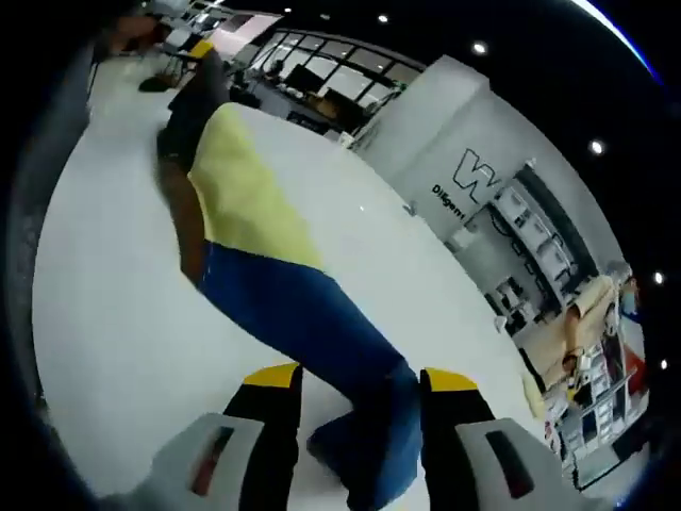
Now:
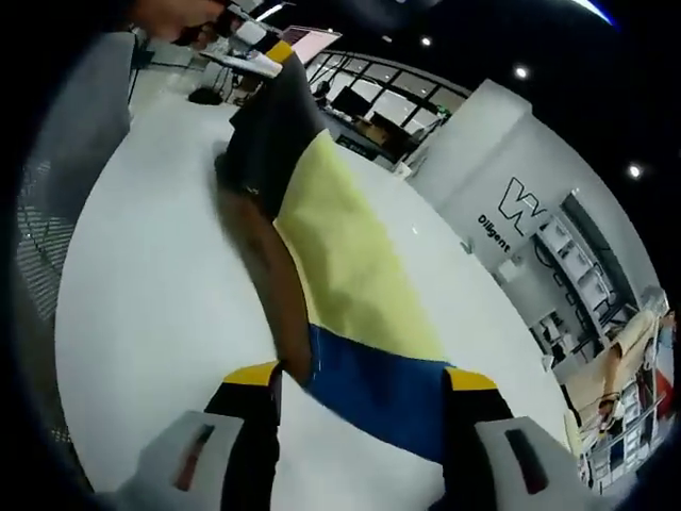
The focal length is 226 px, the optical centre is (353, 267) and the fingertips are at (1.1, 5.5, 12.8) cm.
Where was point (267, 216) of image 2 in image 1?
[184, 172]
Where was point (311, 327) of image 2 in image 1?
[206, 242]
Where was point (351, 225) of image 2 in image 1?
[239, 168]
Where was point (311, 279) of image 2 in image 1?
[209, 210]
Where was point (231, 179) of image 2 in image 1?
[162, 149]
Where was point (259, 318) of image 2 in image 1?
[173, 248]
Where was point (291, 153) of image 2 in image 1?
[200, 123]
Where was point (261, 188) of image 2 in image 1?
[180, 152]
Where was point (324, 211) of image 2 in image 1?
[220, 161]
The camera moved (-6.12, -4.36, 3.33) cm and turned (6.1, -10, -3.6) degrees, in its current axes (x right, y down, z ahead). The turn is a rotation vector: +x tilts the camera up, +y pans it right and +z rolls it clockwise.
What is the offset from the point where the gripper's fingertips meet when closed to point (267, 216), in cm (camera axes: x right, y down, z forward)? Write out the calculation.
Same point in image 1: (184, 172)
Lens distortion: too large to triangulate
Depth ≈ 17.6 cm
Right of the camera ≈ -7.2 cm
Down from the camera ≈ -4.3 cm
From the fingertips = (right, down, depth) − fingertips = (-7.2, -4.3, 17.6) − (1.1, 5.5, 12.8) = (-8.3, -9.8, 4.8) cm
Between the fingers? no
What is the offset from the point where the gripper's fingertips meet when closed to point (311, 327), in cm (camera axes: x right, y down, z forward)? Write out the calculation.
Same point in image 1: (206, 242)
Lens distortion: too large to triangulate
Depth ≈ 14.8 cm
Right of the camera ≈ -2.9 cm
Down from the camera ≈ 4.1 cm
From the fingertips = (right, down, depth) − fingertips = (-2.9, 4.1, 14.8) − (1.1, 5.5, 12.8) = (-4.0, -1.4, 2.0) cm
Between the fingers? no
